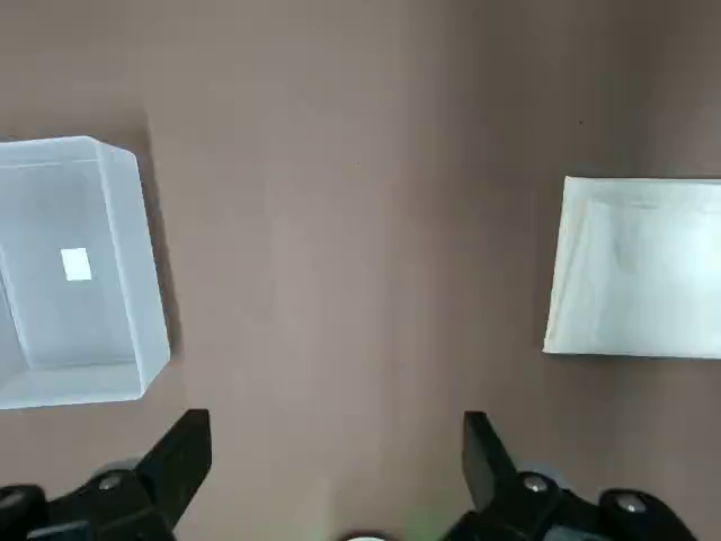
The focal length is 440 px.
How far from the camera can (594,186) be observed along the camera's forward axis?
585 mm

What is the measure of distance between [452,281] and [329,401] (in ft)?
0.840

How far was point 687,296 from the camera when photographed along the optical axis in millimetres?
613

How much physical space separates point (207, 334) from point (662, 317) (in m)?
0.656

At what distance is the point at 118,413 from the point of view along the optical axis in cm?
66.5

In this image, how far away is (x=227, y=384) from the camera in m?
0.653

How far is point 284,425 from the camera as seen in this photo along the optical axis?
66.6cm

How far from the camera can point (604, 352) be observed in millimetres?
633

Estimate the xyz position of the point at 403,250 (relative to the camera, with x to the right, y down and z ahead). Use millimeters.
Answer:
(57, -36, 609)

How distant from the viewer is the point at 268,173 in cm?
58.8

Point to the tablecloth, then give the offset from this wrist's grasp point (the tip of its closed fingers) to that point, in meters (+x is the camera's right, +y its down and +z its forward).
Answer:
(635, 271), offset (0.391, -0.059, 0.451)

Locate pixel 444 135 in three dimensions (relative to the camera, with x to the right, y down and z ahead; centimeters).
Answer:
(10.8, -18.6, 57.6)

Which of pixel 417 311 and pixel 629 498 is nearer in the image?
pixel 629 498

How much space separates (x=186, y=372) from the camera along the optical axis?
650mm

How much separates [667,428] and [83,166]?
3.040 ft

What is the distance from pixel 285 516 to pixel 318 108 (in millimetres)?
624

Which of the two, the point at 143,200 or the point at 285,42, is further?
the point at 143,200

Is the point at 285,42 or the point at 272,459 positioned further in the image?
the point at 272,459
